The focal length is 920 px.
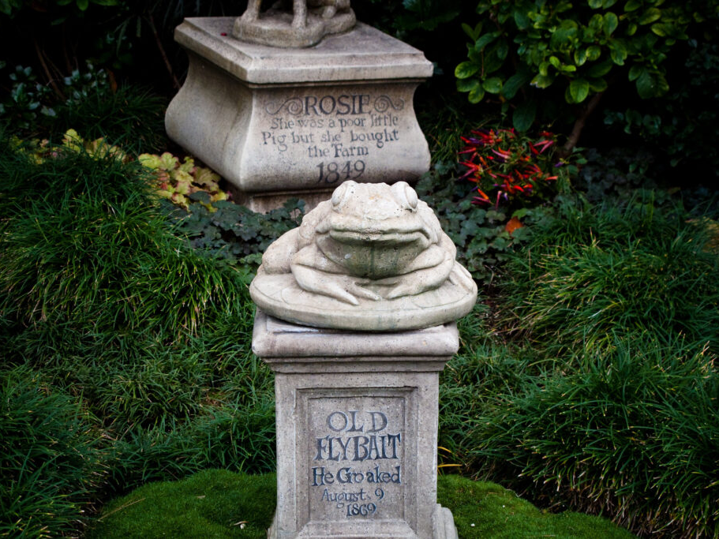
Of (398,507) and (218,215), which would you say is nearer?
(398,507)

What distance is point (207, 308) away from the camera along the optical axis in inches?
180

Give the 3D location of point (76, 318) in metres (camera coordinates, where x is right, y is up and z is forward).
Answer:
(-1.38, -0.24, 4.49)

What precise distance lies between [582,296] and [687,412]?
1.03 metres

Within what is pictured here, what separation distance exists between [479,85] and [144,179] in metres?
2.15

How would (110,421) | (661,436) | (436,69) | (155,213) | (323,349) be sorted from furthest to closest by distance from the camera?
1. (436,69)
2. (155,213)
3. (110,421)
4. (661,436)
5. (323,349)

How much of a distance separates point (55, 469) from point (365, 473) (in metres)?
1.19

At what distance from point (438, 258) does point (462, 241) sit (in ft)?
7.15

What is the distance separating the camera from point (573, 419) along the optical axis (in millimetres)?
3618

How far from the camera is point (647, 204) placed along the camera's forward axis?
5092mm

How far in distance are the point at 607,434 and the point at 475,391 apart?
84cm

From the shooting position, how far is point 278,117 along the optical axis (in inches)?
206

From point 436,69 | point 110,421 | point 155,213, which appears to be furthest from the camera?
point 436,69

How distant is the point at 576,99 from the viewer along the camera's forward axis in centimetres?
542

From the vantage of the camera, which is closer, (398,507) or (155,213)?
(398,507)

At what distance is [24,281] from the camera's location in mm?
4533

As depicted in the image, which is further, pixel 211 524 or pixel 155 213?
pixel 155 213

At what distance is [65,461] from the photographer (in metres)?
3.51

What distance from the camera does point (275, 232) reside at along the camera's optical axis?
496 centimetres

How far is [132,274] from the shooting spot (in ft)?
15.0

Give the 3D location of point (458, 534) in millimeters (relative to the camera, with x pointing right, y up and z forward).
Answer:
(378, -1007, 3509)

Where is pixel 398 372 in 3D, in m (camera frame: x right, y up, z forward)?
(0.13, -0.33, 2.96)

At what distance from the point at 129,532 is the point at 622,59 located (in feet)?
12.1
